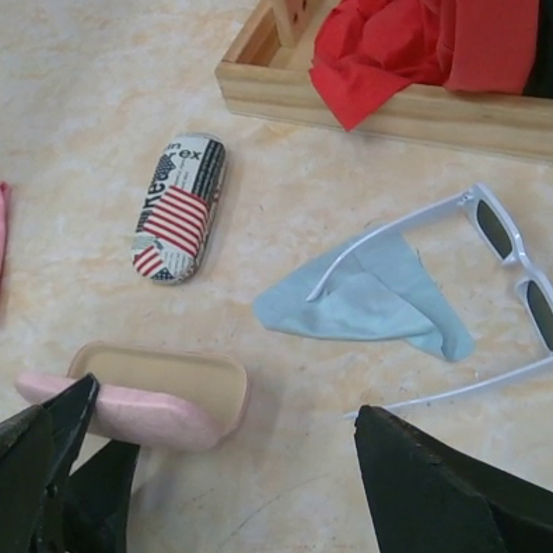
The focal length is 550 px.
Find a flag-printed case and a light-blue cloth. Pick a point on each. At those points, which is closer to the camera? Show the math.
Flag-printed case: pixel (179, 209), depth ≈ 48.7 cm
Light-blue cloth: pixel (381, 294), depth ≈ 42.8 cm
Compare the depths: 42.8 < 48.7
Closer to the camera: light-blue cloth
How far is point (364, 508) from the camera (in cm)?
37.0
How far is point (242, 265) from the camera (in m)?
0.485
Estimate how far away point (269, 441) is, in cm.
40.9
